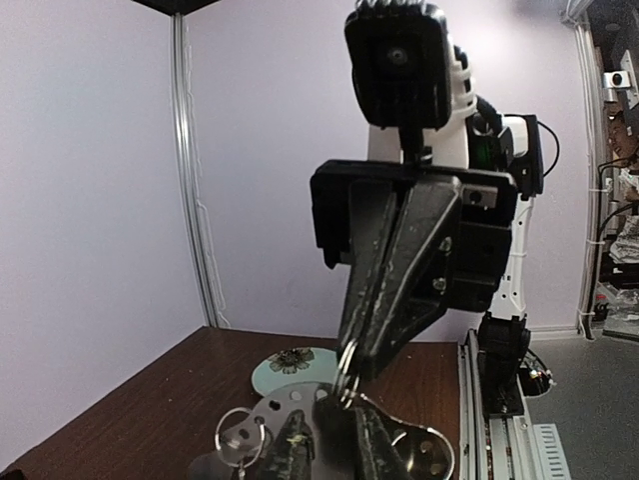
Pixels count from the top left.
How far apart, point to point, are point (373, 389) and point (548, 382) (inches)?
13.1 in
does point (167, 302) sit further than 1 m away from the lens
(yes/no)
no
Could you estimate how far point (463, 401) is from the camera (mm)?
511 mm
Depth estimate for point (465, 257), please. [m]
0.158 m
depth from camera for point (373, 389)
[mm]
589 mm
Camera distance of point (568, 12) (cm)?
46.8 cm
